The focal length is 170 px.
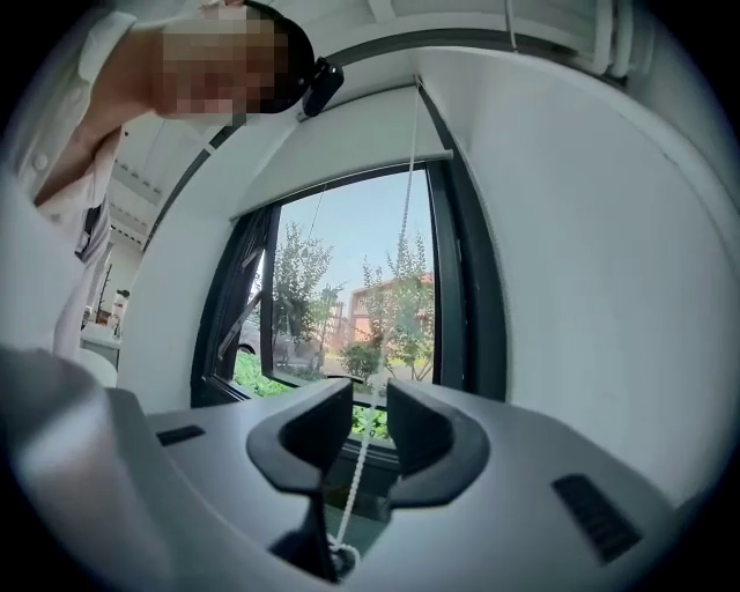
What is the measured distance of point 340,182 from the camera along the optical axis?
2.040ft

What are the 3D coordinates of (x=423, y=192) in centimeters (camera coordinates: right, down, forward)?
(17.3, -32.3, 50.6)

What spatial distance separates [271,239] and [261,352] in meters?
0.48

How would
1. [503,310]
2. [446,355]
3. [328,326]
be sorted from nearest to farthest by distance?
[503,310], [446,355], [328,326]

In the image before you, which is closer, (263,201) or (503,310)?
(503,310)

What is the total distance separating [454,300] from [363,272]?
0.33 meters

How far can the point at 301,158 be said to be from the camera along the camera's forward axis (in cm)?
52.6

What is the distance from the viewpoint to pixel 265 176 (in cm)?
58.9

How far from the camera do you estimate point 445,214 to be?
0.32 meters

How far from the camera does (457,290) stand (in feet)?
0.88

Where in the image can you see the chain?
[404,226]

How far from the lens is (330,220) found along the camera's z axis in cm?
61.8

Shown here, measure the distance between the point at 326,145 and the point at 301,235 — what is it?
1.163 ft

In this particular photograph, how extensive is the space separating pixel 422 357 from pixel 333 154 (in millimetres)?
660

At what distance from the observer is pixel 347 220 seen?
59.2 centimetres

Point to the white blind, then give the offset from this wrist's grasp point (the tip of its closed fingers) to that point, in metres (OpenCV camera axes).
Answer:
(346, 139), offset (-0.073, -0.568, 0.367)

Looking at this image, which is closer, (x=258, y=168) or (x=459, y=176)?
(x=459, y=176)

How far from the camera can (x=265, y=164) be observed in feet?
2.13

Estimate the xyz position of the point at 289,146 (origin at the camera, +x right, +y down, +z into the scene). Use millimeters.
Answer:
(-379, -689, 636)
